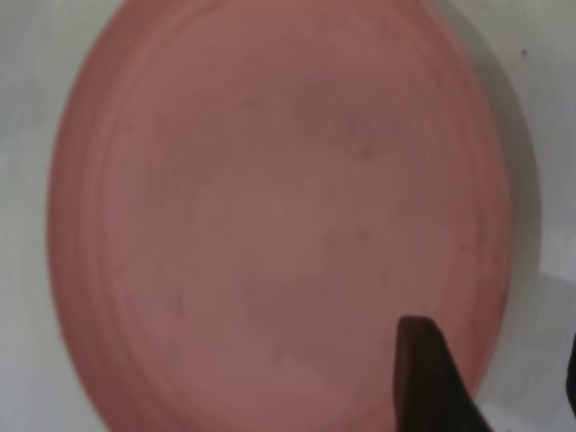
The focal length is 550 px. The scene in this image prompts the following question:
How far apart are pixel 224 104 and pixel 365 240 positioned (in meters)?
0.083

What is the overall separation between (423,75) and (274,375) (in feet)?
0.399

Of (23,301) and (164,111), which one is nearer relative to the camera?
(164,111)

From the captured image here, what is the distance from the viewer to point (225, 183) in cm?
22.3

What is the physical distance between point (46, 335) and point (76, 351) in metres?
0.047

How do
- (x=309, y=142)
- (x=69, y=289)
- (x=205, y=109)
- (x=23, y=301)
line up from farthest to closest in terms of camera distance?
(x=23, y=301), (x=69, y=289), (x=205, y=109), (x=309, y=142)

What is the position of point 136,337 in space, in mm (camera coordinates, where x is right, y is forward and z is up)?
(-67, 250, -53)

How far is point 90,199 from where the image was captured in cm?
26.2

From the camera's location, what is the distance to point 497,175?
0.165m

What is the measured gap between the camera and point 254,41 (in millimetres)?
214

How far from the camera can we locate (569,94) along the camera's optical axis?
0.513 ft

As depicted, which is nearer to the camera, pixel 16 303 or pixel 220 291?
pixel 220 291

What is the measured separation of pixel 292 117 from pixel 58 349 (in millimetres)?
183

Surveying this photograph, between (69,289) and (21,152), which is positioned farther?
(21,152)

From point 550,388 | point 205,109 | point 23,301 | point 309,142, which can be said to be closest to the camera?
point 550,388

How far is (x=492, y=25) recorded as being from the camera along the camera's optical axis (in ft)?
0.552

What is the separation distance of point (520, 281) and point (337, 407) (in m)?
0.077

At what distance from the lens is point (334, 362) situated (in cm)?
19.6

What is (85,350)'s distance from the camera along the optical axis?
25.9 centimetres

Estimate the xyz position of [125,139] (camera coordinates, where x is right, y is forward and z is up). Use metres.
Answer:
(-0.073, 0.254, 0.038)

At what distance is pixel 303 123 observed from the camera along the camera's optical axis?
203 millimetres

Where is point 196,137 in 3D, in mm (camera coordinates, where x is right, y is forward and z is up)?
(-37, 232, 35)

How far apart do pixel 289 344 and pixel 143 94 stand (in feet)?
0.424
